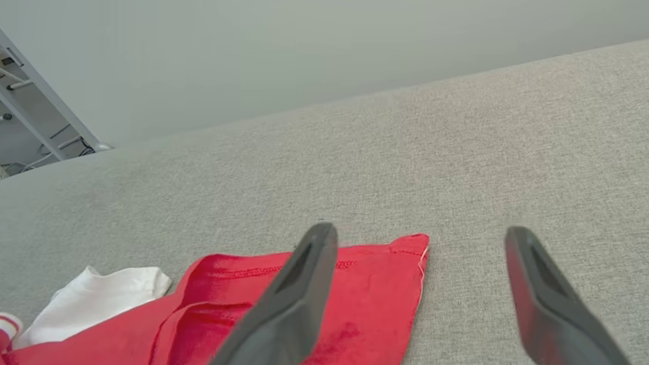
Which of these is closer to the viewer: the surface at x=281, y=233 or the surface at x=138, y=236? Tell me briefly. Answer: Pretty sure it's the surface at x=281, y=233.
I'd like to know the distance between the surface at x=281, y=233 and the surface at x=389, y=284. Tell me briefly. Answer: Looks like 11.3cm.
How far away from the viewer does the surface at x=198, y=53 sit? Tell me briefly. Answer: Its depth is about 72.6cm.
Estimate the distance that separates the surface at x=198, y=53 and the surface at x=453, y=170. Tell me briefly. Answer: About 55.0cm, straight-line.
